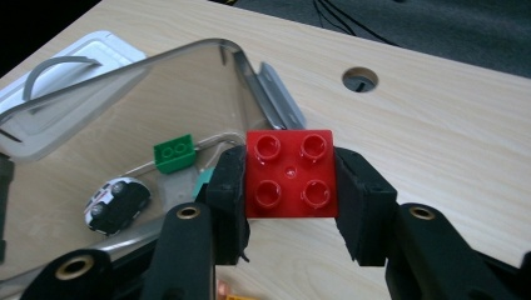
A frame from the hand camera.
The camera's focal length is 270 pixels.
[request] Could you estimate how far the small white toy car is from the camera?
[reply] 28.3 cm
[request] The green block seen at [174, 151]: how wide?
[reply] 4.7 cm
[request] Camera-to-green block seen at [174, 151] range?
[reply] 32.8 cm
